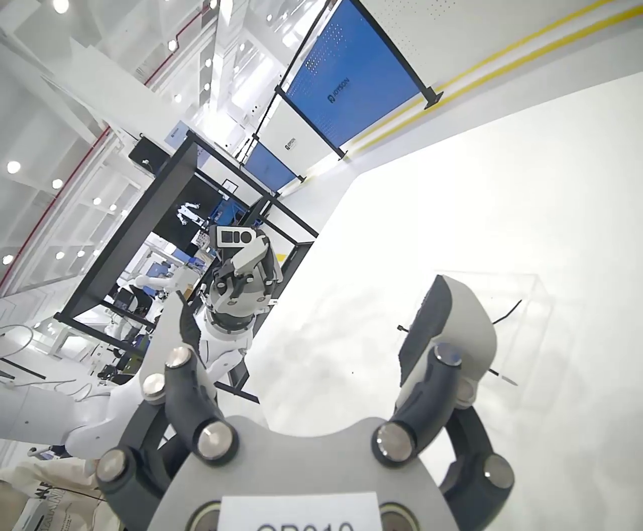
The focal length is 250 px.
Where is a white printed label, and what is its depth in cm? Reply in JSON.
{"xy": [329, 511], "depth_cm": 4.7}
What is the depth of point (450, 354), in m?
0.073
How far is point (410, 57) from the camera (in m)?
1.376
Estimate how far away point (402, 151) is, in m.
1.576
